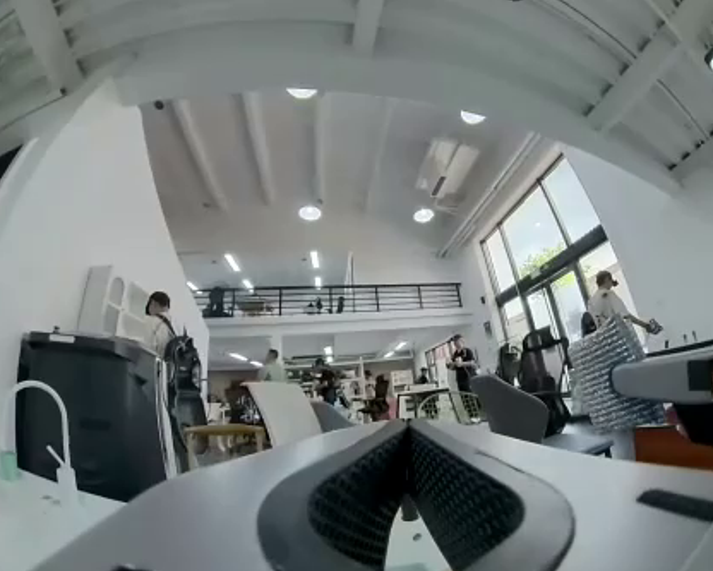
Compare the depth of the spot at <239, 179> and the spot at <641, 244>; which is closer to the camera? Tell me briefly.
The spot at <641, 244>, by the look of it.
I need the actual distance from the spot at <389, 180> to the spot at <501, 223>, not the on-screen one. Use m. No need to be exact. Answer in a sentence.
It's about 2.7 metres.
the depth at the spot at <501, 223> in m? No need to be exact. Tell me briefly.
Somewhere near 5.2 metres.
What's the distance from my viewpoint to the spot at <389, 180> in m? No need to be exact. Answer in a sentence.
I'd say 5.6 metres.
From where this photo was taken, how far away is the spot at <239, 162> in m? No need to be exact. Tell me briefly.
Close to 5.3 metres.
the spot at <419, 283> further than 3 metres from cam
yes
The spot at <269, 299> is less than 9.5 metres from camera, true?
yes
